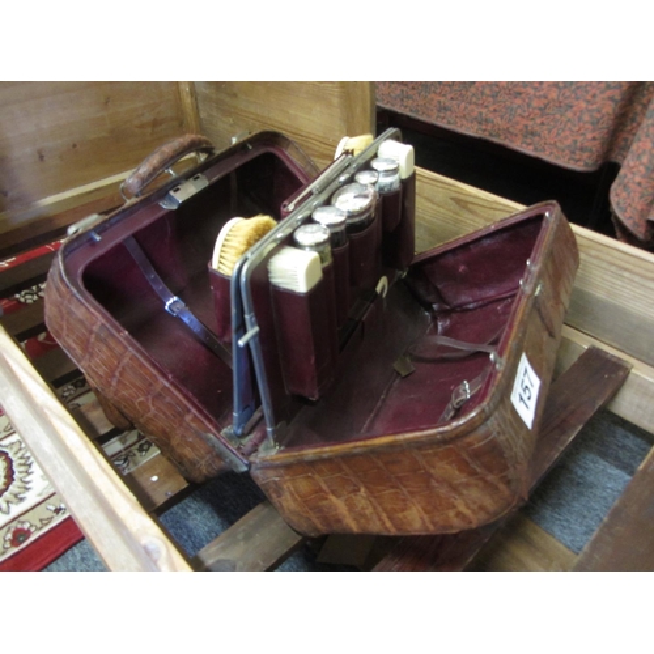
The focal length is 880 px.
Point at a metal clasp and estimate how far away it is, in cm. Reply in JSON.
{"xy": [185, 191], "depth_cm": 93.5}
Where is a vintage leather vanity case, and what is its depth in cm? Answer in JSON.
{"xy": [325, 345], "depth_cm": 81.1}
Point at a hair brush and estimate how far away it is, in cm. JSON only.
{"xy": [238, 241], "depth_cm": 76.3}
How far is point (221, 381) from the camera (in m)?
0.94
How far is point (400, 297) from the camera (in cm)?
98.2
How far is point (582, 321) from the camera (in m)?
1.01
